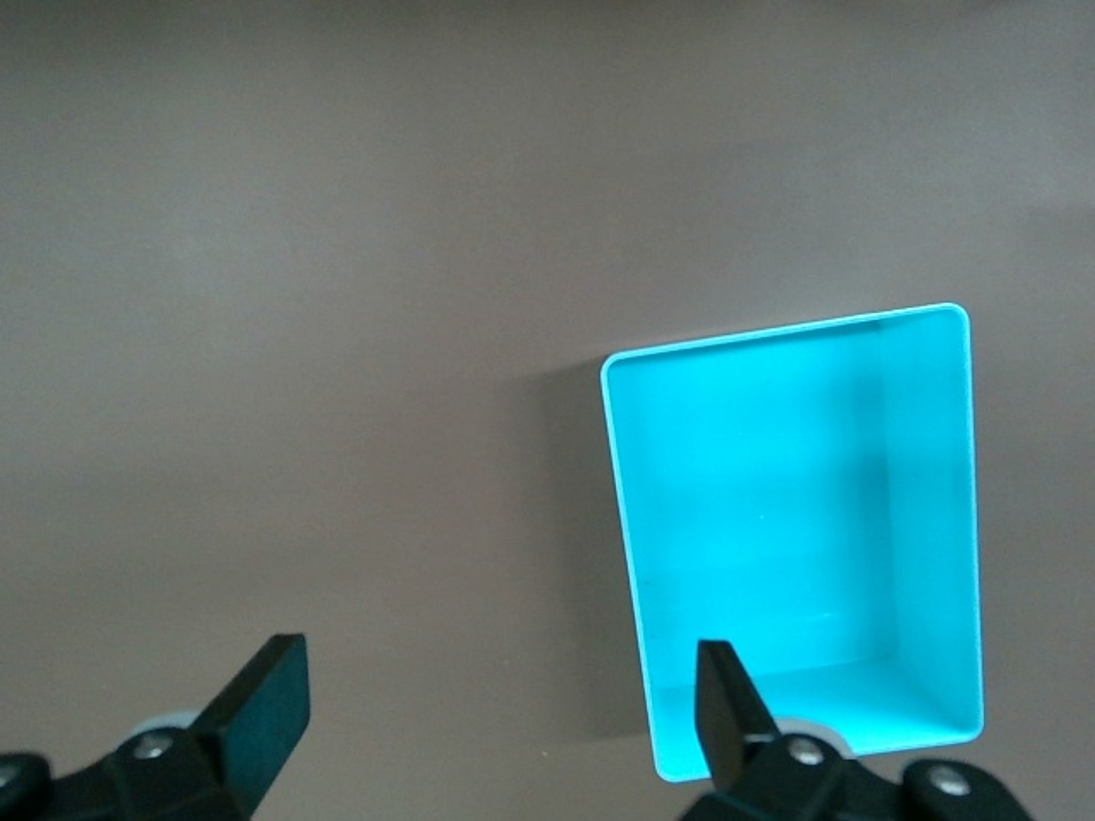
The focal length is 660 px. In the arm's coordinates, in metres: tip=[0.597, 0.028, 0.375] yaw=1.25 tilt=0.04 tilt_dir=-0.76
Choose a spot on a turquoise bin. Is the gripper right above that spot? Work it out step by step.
Turquoise bin: at (793, 462)
Spot straight below the gripper: (540, 417)
Gap right in the picture ≈ 0.206 m
Gap up in the picture ≈ -0.041 m
Picture right, in the arm's axes = (cos(yaw), sin(yaw)) = (cos(1.25), sin(1.25)) = (0.315, 0.949)
Picture up, in the arm's axes = (-sin(yaw), cos(yaw)) = (-0.949, 0.315)
Move = gap right × picture right + gap up × picture up = 0.206 × (0.315, 0.949) + (-0.041) × (-0.949, 0.315) = (0.104, 0.183) m
Target = tip + move = (0.597, 0.028) + (0.104, 0.183) = (0.701, 0.211) m
Length of the move = √(0.104² + 0.183²) = 0.210 m
Lined up (within 0.02 m)? 0.210 ≥ 0.02, so no
